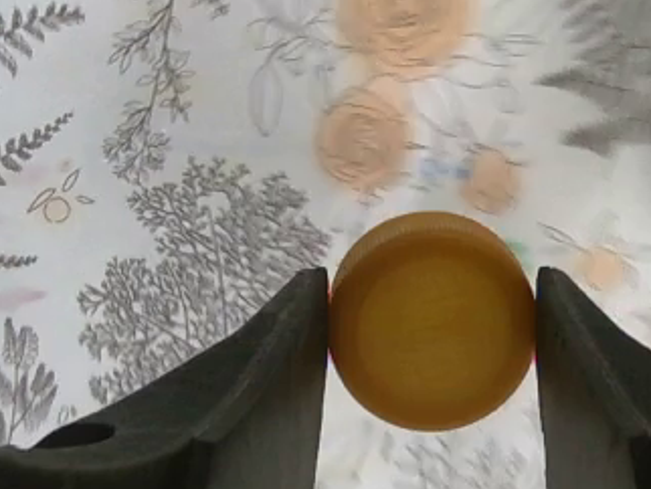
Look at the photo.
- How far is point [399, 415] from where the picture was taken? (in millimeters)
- Its depth is about 145 mm.
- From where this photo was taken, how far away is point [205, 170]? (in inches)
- Looks like 9.3 in.
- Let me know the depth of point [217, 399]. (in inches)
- Around 3.5 in.
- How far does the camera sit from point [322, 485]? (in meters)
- Its depth is about 0.074 m.
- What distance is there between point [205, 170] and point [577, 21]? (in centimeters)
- Roughly 11.8 cm in a straight line.
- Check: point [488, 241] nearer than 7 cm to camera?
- nope
